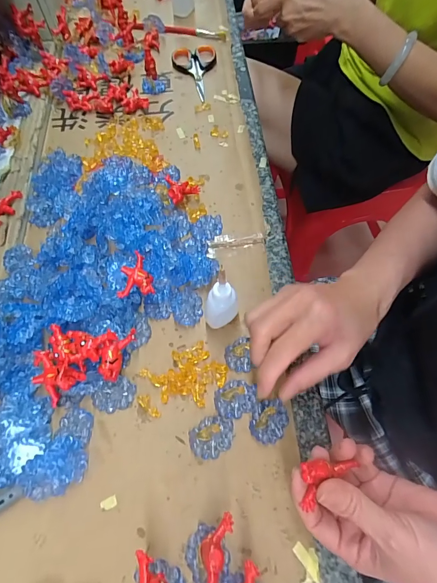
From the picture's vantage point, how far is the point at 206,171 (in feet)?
1.413

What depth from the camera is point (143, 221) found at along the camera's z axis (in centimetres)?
38.1

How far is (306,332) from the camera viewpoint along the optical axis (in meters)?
0.253

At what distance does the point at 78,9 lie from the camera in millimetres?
615

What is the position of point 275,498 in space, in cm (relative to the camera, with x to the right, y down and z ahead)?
(4.6, 16.6, 27.6)

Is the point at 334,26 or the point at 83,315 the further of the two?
the point at 334,26

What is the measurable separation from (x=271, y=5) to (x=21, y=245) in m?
0.485

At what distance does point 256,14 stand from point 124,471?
63.8 cm

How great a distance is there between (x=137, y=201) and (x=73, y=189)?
0.096 metres

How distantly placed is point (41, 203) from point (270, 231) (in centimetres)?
26.9

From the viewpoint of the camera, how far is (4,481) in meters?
0.275

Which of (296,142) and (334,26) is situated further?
(296,142)

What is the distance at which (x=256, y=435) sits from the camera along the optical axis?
0.291m

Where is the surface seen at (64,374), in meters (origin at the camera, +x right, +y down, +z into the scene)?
(-0.132, 0.071, 0.297)

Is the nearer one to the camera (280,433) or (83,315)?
(280,433)

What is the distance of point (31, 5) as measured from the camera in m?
0.506

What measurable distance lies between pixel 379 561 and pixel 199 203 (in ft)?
1.182

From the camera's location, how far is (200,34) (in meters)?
0.565

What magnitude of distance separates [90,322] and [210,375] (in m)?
0.124

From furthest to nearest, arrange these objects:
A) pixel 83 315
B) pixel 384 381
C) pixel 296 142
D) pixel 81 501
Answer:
1. pixel 296 142
2. pixel 384 381
3. pixel 83 315
4. pixel 81 501

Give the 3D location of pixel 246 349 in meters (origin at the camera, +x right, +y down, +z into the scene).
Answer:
(0.026, 0.053, 0.320)

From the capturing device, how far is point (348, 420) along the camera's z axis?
452 mm

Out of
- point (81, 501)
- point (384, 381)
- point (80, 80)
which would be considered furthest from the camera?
point (80, 80)
